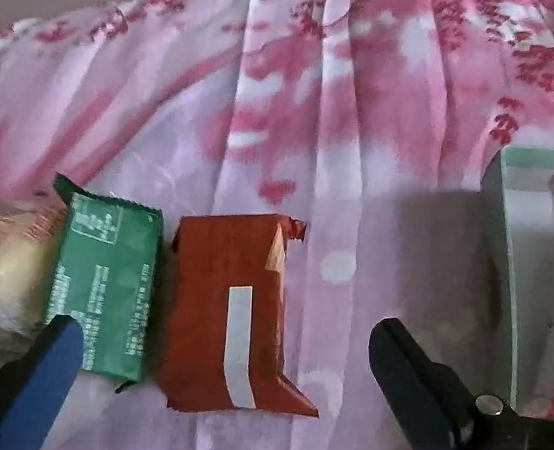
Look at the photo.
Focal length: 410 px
which one is more distant the spot at column 329, row 440 or the spot at column 103, row 161
=> the spot at column 103, row 161
which one is more distant the spot at column 442, row 110 or the spot at column 145, row 24
=> the spot at column 145, row 24
which one is more distant the spot at column 389, row 360 or the spot at column 268, row 169
=> the spot at column 268, row 169
How far does the camera sit from the spot at column 165, row 179?
=> Its depth is about 191mm.
